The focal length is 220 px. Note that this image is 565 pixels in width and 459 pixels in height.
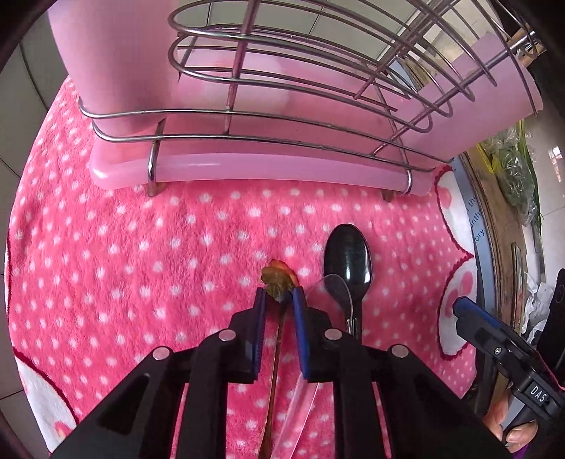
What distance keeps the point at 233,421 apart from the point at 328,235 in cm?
14.8

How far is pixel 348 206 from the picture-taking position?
0.540 ft

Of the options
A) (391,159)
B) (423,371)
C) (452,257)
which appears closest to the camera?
(423,371)

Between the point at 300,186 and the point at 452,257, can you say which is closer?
the point at 300,186

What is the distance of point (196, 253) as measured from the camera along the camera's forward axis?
12.5cm

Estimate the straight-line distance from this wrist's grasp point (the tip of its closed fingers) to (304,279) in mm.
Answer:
20

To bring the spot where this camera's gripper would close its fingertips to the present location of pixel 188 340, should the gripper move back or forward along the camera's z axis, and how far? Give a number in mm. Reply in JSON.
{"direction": "back", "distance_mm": 21}

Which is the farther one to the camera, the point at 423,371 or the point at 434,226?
the point at 434,226

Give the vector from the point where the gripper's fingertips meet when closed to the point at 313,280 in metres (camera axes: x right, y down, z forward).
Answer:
(0.021, -0.007, 0.011)

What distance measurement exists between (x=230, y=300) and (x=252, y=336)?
0.046 metres

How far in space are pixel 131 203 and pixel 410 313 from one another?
235mm

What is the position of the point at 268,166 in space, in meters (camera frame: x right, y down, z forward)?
(-0.007, -0.040, 0.115)

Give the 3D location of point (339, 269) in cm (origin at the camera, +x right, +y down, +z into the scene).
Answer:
(3.8, 2.0, 13.8)

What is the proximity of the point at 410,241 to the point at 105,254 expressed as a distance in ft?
0.796

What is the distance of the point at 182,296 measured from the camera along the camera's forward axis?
115 mm

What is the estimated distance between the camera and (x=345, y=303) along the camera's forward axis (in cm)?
13.6

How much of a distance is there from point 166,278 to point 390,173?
6.54 inches

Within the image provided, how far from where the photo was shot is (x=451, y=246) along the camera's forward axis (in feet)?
0.652

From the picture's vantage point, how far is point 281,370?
0.401ft

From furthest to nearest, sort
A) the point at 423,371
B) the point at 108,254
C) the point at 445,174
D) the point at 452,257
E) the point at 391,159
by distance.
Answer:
the point at 445,174 > the point at 452,257 > the point at 391,159 > the point at 108,254 > the point at 423,371

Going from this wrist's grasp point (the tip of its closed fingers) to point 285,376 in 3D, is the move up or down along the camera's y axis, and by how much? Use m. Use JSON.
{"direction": "down", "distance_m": 0.055}

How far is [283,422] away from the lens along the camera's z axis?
0.111m

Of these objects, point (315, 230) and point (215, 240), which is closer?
point (215, 240)

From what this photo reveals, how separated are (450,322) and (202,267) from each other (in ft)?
0.845

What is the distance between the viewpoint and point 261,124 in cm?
11.3

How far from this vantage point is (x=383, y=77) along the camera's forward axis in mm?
63

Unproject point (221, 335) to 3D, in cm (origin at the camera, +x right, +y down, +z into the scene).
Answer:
(-2.4, 3.8, 7.8)
